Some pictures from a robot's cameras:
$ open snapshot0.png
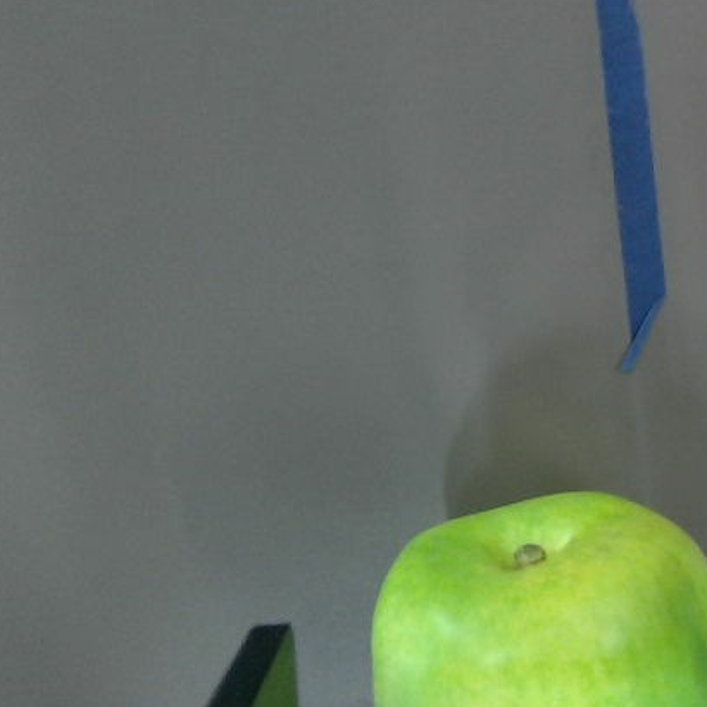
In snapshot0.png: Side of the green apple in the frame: right.
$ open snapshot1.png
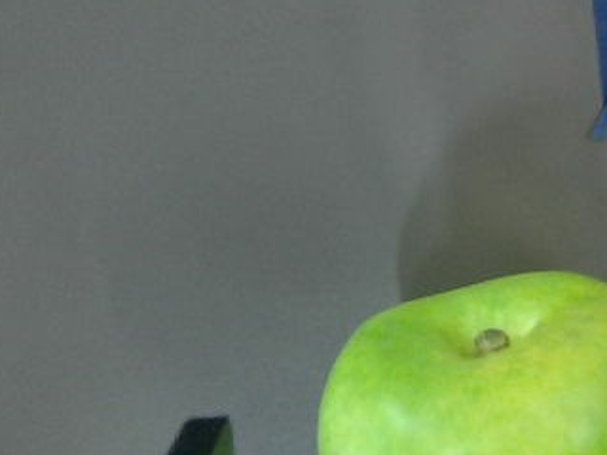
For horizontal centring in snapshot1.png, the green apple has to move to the left.
